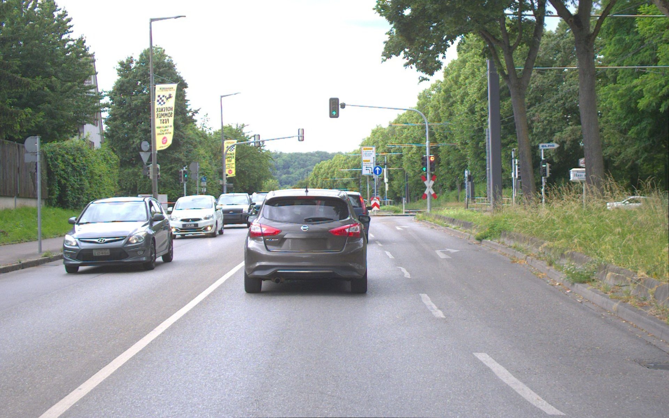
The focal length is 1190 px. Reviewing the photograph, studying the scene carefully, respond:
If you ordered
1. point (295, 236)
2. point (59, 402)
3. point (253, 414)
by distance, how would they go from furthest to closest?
point (295, 236)
point (59, 402)
point (253, 414)

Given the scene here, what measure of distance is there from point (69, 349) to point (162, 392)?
9.71 ft

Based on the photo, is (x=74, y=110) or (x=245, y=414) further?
(x=74, y=110)

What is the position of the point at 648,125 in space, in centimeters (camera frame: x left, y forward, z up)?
(-1608, 6066, 399)

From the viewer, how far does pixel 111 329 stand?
13146mm

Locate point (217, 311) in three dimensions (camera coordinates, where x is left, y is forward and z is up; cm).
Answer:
(142, 1479, -132)

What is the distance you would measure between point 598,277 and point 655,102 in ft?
135

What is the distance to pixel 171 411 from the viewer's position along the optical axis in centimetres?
814

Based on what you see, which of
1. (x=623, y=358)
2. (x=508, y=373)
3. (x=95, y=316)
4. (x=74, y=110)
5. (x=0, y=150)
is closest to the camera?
(x=508, y=373)

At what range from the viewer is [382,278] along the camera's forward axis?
2013cm

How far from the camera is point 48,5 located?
192ft

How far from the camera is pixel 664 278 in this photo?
1536cm

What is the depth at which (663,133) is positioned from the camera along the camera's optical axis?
2509 inches

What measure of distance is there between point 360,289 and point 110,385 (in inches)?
309

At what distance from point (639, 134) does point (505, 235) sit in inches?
1335

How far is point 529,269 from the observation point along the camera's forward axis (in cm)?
2306

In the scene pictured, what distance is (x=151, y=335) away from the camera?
40.6 ft

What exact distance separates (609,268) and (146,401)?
11.0m

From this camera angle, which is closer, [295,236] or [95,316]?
[95,316]

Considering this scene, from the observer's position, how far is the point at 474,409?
8.27 m

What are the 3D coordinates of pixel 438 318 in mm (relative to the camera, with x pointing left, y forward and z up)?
(-1248, 13990, -1325)

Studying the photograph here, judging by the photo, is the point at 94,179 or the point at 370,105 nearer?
the point at 94,179

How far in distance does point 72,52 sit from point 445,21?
100ft
